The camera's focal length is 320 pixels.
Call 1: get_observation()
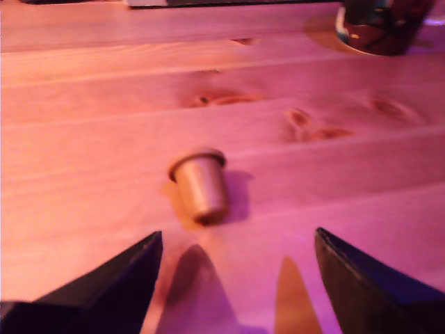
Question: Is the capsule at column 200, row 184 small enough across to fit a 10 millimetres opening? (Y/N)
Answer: N

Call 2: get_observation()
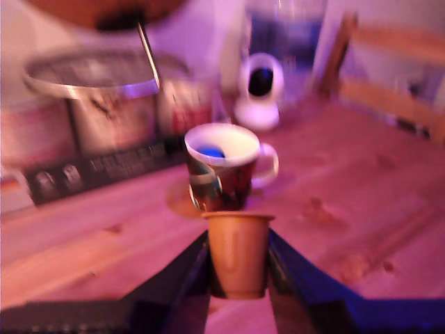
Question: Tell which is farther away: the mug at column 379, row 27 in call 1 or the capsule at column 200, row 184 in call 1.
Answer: mug

